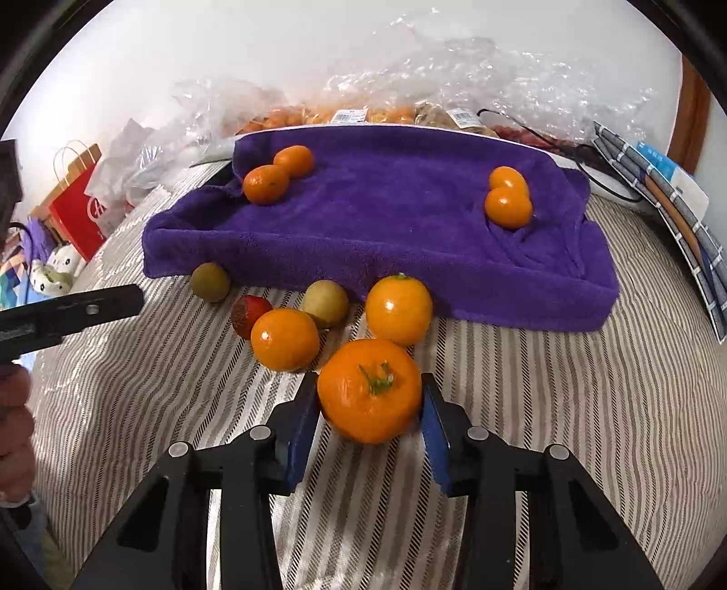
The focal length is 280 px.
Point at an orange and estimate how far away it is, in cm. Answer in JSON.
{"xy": [369, 384], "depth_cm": 9.4}
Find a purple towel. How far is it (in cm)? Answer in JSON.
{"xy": [390, 199], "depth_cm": 21.8}
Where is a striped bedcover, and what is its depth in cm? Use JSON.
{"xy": [175, 392], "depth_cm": 13.2}
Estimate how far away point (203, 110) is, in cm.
26.8
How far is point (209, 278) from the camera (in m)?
0.158
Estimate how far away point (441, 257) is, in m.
0.128
